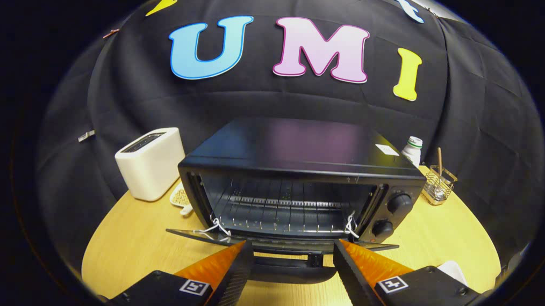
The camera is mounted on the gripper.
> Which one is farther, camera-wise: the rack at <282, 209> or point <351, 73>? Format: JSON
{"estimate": "point <351, 73>"}
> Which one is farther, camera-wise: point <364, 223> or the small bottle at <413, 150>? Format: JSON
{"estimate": "small bottle at <413, 150>"}
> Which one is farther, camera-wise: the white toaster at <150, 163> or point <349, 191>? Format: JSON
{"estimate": "white toaster at <150, 163>"}
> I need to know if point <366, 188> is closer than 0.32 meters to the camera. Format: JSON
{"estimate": true}
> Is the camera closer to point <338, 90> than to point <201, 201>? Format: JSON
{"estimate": false}
